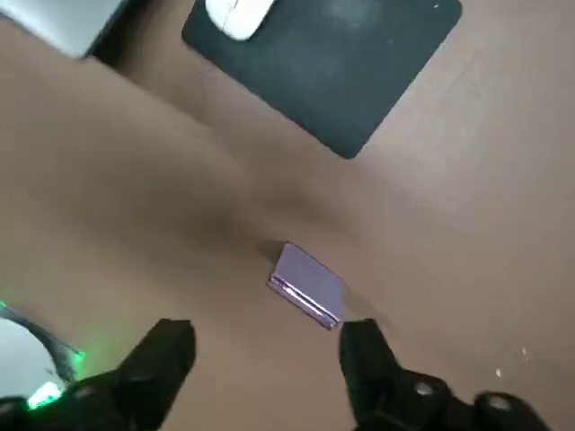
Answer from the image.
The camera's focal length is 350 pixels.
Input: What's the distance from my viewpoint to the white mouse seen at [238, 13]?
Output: 30.2 centimeters from the camera.
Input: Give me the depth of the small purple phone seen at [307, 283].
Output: It's roughly 32.0 centimeters from the lens.
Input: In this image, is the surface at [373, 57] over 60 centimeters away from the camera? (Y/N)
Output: N
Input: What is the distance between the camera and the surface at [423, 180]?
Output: Somewhere near 34.4 centimeters.
